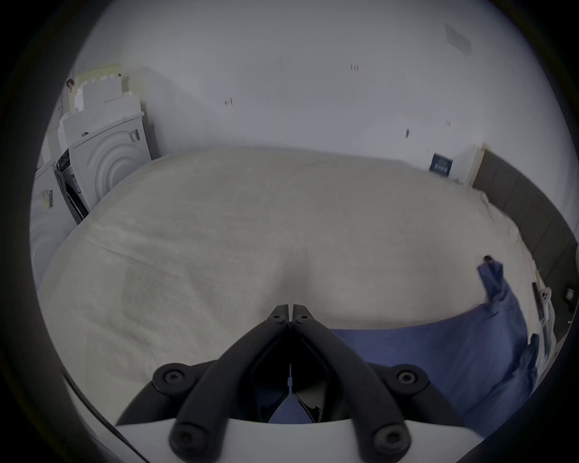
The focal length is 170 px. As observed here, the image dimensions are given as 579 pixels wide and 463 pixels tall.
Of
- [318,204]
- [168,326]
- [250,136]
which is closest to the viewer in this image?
[168,326]

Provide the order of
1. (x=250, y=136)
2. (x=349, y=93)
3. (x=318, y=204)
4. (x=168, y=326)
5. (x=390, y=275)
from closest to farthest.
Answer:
(x=168, y=326)
(x=390, y=275)
(x=318, y=204)
(x=349, y=93)
(x=250, y=136)

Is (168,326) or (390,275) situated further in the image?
(390,275)

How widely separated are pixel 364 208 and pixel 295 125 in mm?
649

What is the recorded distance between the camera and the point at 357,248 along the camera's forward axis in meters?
0.292

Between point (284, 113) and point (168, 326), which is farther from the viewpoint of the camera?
point (284, 113)

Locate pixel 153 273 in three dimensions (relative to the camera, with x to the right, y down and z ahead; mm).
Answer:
(-238, 73, 230)

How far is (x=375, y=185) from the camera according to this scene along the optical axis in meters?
0.494

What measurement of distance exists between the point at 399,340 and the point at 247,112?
41.13 inches

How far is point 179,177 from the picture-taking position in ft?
1.675

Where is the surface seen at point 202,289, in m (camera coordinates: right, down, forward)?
(-0.129, 0.085, 0.223)

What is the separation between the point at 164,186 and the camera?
46.7 centimetres

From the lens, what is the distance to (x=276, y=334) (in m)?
0.076

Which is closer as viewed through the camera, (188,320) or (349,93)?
(188,320)

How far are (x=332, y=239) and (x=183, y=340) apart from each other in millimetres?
288

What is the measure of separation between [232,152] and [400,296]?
0.812 meters

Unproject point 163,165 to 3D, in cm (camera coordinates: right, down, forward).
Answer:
(-61.1, -32.5, 63.8)

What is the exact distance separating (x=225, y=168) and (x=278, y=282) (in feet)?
1.581

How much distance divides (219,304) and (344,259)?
20.6 cm

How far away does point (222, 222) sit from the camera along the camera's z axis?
333 mm

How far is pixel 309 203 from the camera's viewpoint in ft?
1.290

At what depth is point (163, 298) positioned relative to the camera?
0.202 meters

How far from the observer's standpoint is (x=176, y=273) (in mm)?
237
